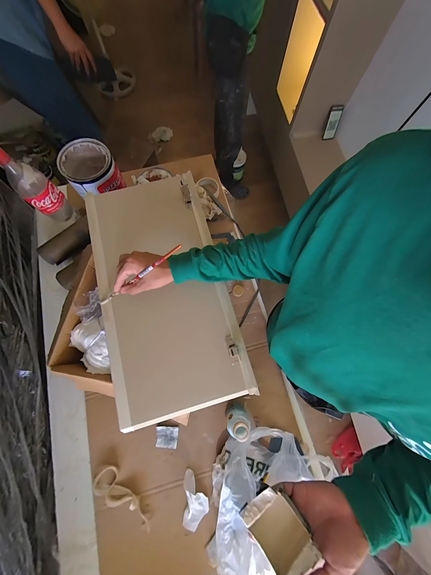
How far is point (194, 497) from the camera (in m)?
0.561
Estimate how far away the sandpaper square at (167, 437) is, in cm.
62.8
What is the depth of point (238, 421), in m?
0.557
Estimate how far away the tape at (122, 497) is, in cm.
57.0
